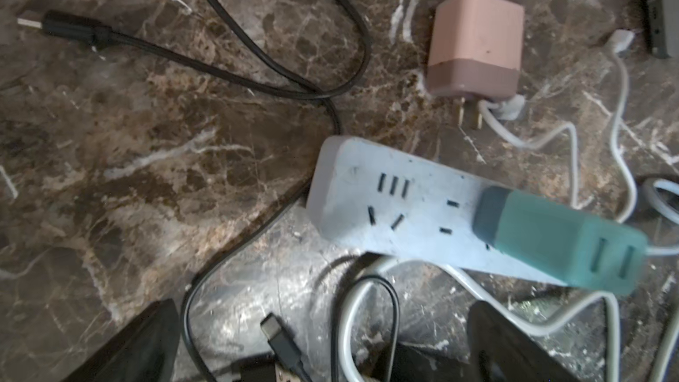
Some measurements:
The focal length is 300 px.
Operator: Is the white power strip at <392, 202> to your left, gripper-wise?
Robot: No.
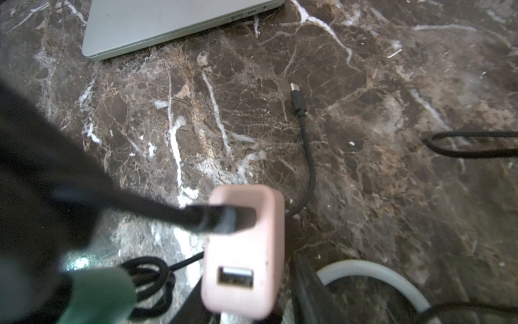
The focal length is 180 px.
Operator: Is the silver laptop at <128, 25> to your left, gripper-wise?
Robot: Yes.
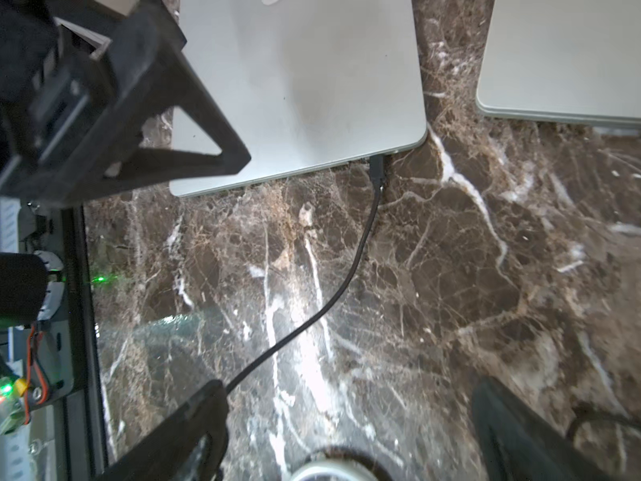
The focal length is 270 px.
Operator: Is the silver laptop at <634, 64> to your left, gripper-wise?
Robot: No.
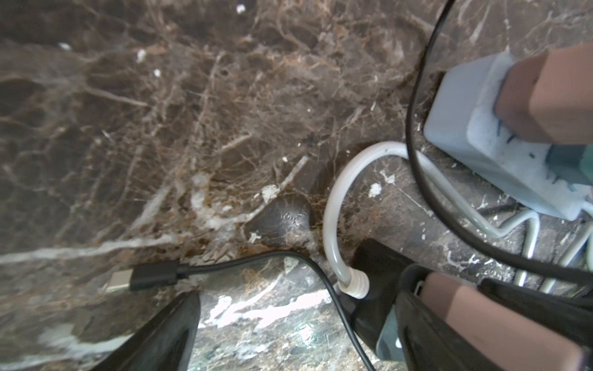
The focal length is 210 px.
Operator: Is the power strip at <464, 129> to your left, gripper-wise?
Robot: No.
